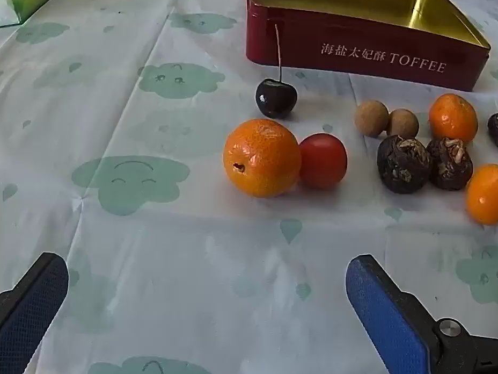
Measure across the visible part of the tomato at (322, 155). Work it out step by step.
Physical size ≈ 3.2 cm
Edges: (322, 132), (324, 189)
Size in pixels = √((324 − 322)² + (189 − 132)²) = 57 px
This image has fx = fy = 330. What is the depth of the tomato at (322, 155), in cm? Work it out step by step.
Distance from the camera = focal length × physical size ÷ size in pixels = 330 × 3.2 ÷ 57 = 18.5 cm
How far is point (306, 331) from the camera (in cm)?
13.4
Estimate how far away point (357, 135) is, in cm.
21.0
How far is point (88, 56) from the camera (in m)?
0.278
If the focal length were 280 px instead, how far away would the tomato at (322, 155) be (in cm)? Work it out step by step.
Distance from the camera = focal length × physical size ÷ size in pixels = 280 × 3.2 ÷ 57 = 15.7 cm
